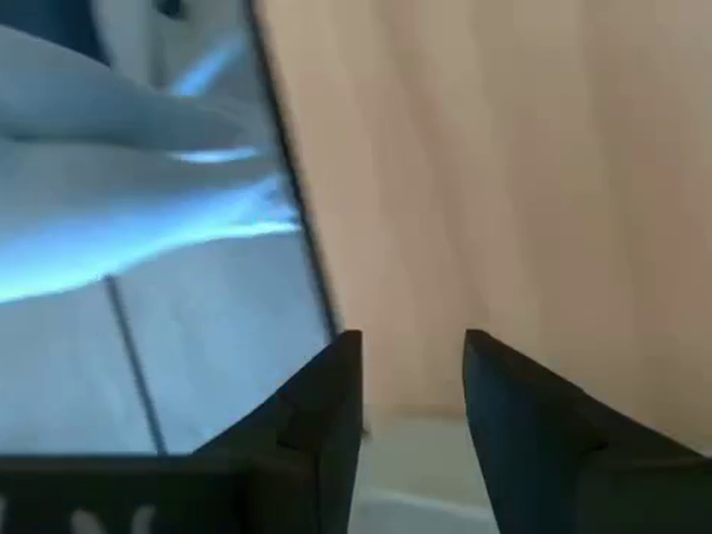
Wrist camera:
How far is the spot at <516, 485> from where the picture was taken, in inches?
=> ~3 in
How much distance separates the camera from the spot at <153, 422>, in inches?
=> ~81 in
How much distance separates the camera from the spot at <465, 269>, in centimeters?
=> ~19 cm
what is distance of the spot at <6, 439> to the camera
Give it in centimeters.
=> ~291 cm
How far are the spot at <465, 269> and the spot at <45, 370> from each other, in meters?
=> ~2.85 m
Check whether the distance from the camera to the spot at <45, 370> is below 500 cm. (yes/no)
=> yes
